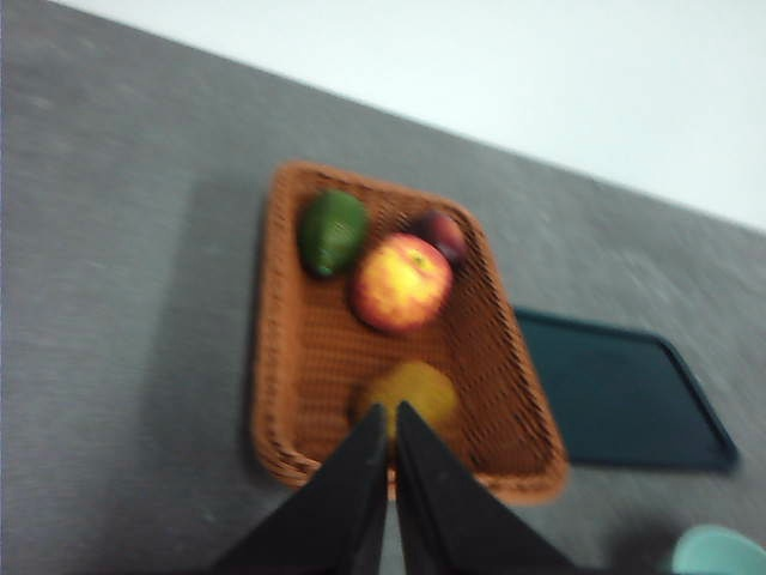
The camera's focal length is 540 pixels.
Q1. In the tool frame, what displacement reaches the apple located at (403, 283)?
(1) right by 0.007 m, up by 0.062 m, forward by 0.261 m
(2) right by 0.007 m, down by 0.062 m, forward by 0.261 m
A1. 2

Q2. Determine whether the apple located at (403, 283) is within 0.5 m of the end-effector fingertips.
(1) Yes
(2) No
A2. 1

